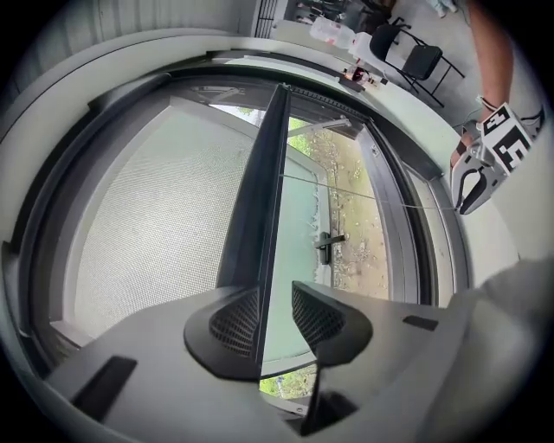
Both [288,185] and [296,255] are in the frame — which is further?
[288,185]

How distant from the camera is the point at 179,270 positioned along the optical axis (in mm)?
248

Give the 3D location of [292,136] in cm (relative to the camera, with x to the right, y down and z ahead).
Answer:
(6.9, -35.4, 49.2)

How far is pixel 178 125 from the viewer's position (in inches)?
13.31

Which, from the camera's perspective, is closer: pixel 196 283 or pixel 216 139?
pixel 196 283

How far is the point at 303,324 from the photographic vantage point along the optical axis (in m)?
0.095

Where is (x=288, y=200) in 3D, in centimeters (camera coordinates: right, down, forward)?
(4.8, -7.5, 48.3)

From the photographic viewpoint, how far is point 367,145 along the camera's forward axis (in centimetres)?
36.9

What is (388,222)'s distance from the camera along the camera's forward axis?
29.1 centimetres

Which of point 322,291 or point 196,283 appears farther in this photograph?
point 196,283

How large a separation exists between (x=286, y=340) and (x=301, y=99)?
0.785 metres

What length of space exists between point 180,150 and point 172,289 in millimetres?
387

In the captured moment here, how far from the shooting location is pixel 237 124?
44.0 cm

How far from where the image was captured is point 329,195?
1.824ft

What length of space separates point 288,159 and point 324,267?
1.585ft

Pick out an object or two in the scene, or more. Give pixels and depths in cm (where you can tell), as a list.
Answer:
- covering [156, 226]: 24.5 cm
- window handle [325, 244]

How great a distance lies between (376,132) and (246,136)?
49.0cm

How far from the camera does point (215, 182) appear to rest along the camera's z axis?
1.176 feet
